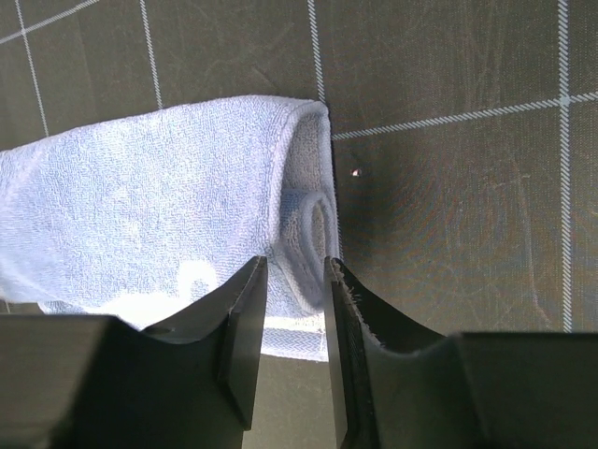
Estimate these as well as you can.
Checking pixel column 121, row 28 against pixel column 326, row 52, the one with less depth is pixel column 326, row 52.
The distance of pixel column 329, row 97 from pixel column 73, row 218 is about 162 mm.
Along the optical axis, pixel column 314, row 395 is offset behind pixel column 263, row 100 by 57 mm.
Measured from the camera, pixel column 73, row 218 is 213 mm away.
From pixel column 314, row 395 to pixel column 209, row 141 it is 160 mm.
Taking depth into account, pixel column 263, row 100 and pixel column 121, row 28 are 130 mm apart.
